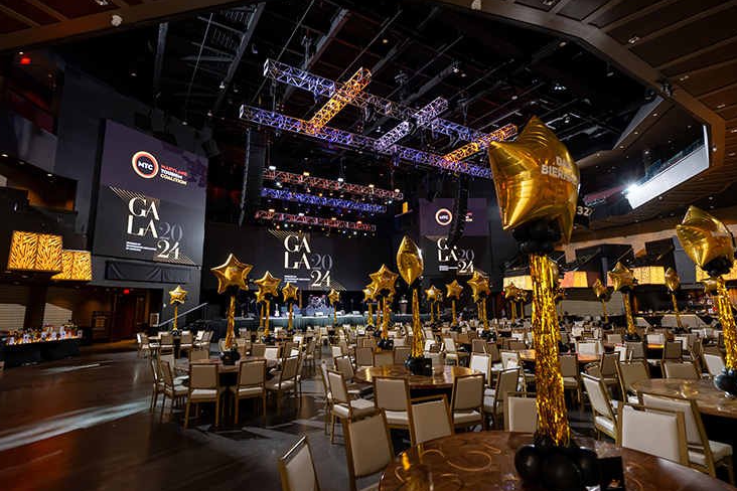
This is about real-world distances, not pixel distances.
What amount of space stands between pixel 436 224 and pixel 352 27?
13.0 metres

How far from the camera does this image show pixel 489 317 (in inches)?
857

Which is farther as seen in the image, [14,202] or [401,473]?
[14,202]

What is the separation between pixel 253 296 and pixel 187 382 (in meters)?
15.1

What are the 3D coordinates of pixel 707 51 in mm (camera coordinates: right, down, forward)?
(4990, -2852, 5327)

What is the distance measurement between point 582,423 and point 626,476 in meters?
3.72

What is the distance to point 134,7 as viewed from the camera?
4388mm

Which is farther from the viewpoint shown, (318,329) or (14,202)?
(318,329)

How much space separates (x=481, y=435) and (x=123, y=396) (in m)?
6.76

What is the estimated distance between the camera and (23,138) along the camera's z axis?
10.2 m

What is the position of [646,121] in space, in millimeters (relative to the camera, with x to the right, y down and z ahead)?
(9434, -4210, 12262)

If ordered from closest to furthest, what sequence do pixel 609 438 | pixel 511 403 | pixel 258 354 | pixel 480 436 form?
1. pixel 480 436
2. pixel 511 403
3. pixel 609 438
4. pixel 258 354

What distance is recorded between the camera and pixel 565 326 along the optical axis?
12.2 meters

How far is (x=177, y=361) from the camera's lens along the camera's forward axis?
319 inches

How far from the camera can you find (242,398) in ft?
19.1

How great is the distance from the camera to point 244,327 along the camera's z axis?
15560 millimetres

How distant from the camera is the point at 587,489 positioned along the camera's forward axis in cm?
162

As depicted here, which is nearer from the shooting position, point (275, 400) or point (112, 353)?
point (275, 400)

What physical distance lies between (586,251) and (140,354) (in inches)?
847

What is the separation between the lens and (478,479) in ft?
5.66

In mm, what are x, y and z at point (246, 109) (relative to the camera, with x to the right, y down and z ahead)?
(-3819, -4261, 11387)

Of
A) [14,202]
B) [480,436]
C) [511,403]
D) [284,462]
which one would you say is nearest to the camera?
[284,462]

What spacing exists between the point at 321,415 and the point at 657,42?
735 cm
